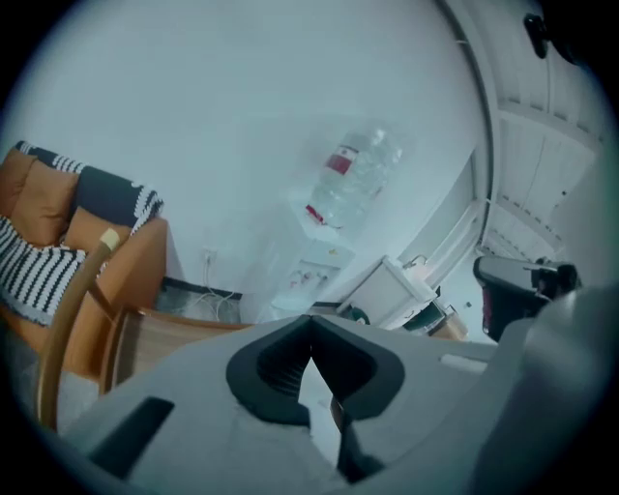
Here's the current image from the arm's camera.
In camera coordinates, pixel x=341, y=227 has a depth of 715 mm.
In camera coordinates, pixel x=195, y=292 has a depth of 836 mm.
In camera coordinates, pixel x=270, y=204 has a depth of 683 mm.
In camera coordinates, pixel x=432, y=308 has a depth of 1674 mm.
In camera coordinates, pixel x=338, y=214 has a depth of 557 mm.
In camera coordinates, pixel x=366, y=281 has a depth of 1369 mm.
